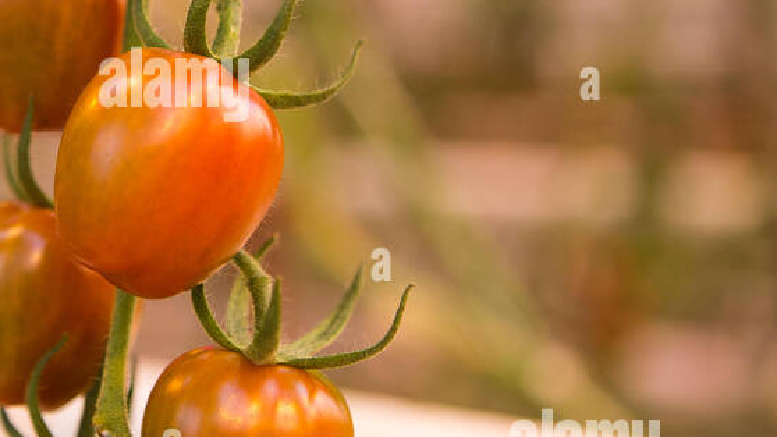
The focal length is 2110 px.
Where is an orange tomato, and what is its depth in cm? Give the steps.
Position in the image: (165, 170)
Endpoints: (113, 283), (215, 64)
Size in pixels = √((215 − 113)² + (283 − 64)²) = 242 px
True size ≈ 3.9 cm
Depth = focal length × true size ÷ size in pixels = 2110 × 3.9 ÷ 242 = 34.0 cm
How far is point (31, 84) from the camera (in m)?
0.39
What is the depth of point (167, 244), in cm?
33.6
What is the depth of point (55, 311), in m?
0.38
